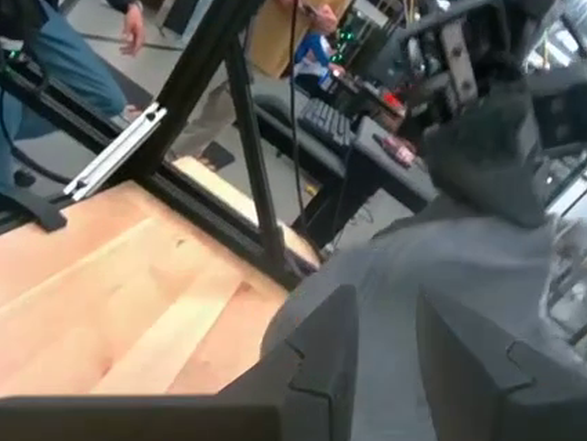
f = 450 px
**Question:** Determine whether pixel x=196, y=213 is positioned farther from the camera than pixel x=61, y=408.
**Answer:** Yes

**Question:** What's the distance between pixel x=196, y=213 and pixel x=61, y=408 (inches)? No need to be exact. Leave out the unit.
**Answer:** 24

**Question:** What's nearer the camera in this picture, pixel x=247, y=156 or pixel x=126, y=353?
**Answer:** pixel x=126, y=353

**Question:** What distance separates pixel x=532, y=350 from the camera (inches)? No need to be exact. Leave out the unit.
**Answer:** 3

